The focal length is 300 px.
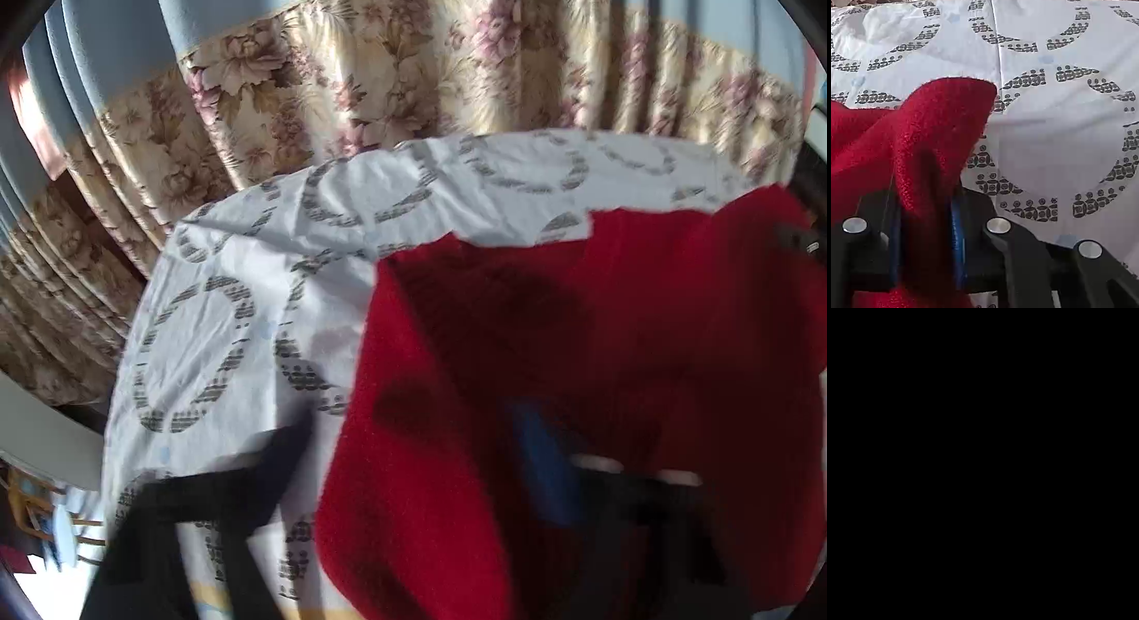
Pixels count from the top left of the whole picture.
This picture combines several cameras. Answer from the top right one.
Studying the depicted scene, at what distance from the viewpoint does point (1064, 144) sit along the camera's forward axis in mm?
251

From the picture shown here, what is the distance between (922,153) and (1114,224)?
0.554 ft

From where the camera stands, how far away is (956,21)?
35.6cm

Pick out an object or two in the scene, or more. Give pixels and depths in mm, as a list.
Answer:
- patterned sheet [1116,99]: 274 mm

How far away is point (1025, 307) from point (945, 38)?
0.329 m

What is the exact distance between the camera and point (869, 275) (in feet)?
0.227

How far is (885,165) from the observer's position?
165 millimetres

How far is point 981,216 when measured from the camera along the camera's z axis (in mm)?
93

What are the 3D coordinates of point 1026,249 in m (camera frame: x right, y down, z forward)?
(0.012, 0.026, 0.078)

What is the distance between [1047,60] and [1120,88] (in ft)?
0.279

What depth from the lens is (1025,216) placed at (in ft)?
0.716

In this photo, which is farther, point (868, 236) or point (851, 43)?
point (851, 43)

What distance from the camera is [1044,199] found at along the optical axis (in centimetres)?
22.5

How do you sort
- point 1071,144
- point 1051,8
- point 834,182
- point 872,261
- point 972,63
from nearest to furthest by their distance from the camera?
point 872,261 < point 834,182 < point 1071,144 < point 972,63 < point 1051,8

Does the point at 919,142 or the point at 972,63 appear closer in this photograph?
the point at 919,142

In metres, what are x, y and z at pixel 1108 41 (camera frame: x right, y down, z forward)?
(0.153, -0.124, 0.323)

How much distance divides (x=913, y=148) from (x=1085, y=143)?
0.597ft

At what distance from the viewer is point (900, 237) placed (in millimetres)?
84
